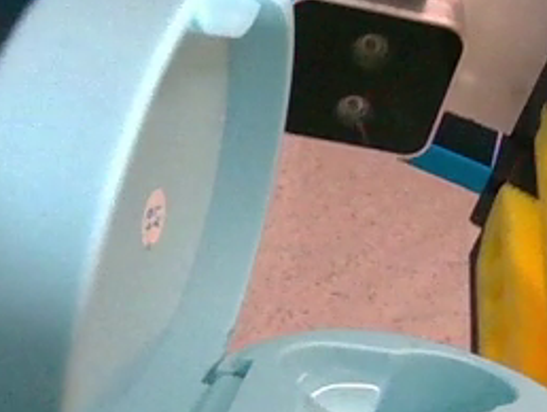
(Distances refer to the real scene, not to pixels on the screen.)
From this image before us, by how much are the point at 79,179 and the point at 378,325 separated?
526 millimetres

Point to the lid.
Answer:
(102,260)

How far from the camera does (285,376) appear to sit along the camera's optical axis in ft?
0.26

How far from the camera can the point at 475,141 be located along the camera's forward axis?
791 mm

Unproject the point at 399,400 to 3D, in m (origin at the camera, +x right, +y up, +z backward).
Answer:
(0.014, -0.021, -0.088)

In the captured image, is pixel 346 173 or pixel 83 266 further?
pixel 346 173

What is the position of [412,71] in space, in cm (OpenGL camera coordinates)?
(3.2, 3.1, -18.8)

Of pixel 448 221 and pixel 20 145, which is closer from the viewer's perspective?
pixel 20 145

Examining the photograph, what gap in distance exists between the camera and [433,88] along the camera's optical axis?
0.19 meters

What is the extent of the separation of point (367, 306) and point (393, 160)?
8.96 inches

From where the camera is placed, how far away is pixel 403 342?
0.09 m

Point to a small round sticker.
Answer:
(153, 211)

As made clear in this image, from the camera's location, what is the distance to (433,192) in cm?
72.3

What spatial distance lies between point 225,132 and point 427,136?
123 millimetres

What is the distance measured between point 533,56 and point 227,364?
13.7 cm

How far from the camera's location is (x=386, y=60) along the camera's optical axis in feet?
0.61

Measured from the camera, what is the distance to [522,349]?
0.465 ft

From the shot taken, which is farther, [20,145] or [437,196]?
[437,196]

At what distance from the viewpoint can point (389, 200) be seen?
2.316 feet
